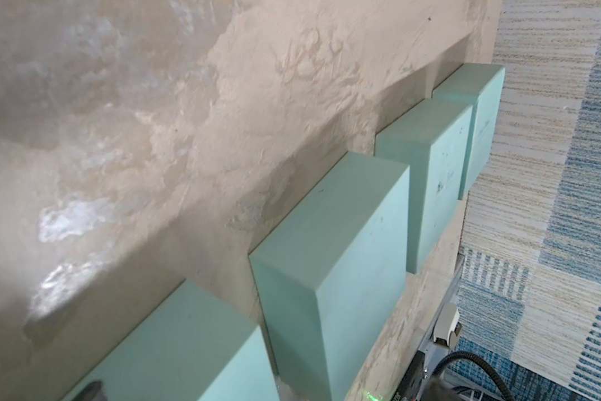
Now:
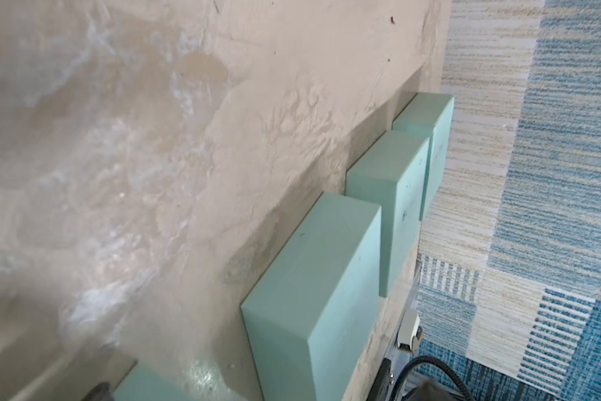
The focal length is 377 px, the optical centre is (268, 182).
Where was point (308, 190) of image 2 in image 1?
[330, 146]
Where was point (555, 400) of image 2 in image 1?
out of view
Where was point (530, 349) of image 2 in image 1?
[585, 357]
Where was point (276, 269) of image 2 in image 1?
[290, 224]
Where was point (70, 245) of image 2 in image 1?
[51, 147]
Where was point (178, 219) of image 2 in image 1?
[176, 145]
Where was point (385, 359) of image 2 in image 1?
[419, 352]
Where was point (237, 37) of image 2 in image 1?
out of view
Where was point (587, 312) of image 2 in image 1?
out of view
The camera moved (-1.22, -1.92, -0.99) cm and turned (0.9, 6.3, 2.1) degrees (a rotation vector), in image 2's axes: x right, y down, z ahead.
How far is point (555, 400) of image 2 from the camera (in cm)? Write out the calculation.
In image 1: out of view, so can't triangulate
Estimated depth ≈ 64.9 cm
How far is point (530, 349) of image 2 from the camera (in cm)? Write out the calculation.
In image 1: (585, 357)
Lens distortion: small, but non-square pixels can throw off triangulation
Estimated depth ≈ 63.5 cm
